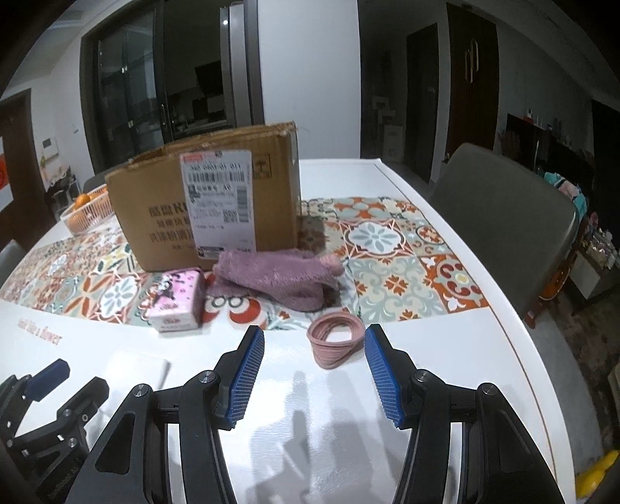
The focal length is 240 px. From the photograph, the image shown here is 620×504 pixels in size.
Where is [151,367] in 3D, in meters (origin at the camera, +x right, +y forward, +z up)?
(-0.153, 0.173, -0.095)

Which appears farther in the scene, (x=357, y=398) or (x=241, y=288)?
(x=241, y=288)

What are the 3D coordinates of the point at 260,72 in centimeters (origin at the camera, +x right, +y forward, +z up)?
(-31.2, 103.3, 114.4)

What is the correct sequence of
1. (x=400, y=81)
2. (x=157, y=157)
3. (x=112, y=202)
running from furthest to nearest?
(x=400, y=81) → (x=157, y=157) → (x=112, y=202)

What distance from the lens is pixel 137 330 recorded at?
205mm

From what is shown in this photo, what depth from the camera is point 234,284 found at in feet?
0.819

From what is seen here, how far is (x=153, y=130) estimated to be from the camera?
2.345m

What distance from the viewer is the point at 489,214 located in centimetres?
31.8

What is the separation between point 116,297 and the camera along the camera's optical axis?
0.245 metres

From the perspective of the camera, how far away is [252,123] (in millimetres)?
1298

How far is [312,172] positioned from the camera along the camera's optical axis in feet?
1.832

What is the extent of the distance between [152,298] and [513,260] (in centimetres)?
49.1

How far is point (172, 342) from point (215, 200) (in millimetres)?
147

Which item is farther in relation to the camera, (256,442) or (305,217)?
(305,217)

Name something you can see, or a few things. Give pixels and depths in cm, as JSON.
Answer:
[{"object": "grey chair", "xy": [512, 217], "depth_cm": 27.0}, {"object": "tissue pack", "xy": [176, 301], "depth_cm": 20.4}]

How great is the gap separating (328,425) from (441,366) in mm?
106

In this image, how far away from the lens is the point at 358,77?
1.061m

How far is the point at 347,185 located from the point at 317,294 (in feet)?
1.121
